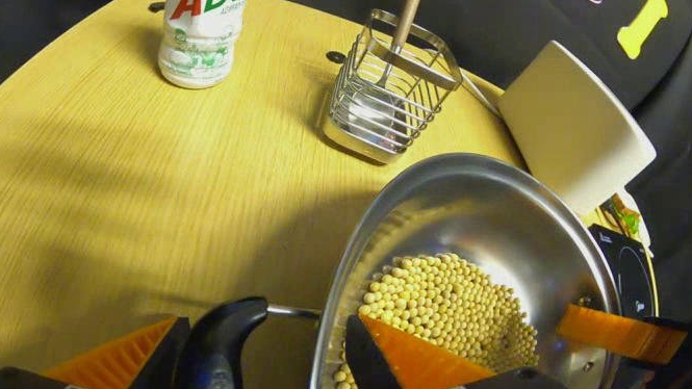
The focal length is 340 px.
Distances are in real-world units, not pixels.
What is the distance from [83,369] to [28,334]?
0.239 ft

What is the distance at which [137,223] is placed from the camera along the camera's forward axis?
163mm

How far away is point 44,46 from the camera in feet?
1.228

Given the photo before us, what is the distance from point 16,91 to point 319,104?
0.271 metres

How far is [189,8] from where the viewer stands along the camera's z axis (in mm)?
177

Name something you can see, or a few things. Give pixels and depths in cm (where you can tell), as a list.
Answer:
- soybeans (449, 307): 21.8 cm
- pot (469, 208): 24.5 cm
- wire basket (386, 99)
- wooden table (74, 187): 15.1 cm
- milk bottle (209, 0): 17.5 cm

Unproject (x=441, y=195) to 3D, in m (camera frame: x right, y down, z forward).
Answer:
(0.066, 0.001, 0.225)

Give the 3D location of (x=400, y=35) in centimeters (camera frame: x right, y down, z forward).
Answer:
(5.4, -15.6, 26.6)

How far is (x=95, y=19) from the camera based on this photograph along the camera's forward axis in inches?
9.24

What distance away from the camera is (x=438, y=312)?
0.212 metres

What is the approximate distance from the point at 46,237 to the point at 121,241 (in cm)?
4.6

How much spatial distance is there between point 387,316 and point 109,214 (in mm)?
178

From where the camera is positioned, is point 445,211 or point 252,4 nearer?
point 445,211

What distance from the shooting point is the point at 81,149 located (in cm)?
16.5

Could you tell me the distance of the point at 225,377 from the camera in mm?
96

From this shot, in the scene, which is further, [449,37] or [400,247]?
[449,37]

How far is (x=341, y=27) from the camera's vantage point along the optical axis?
0.445 m
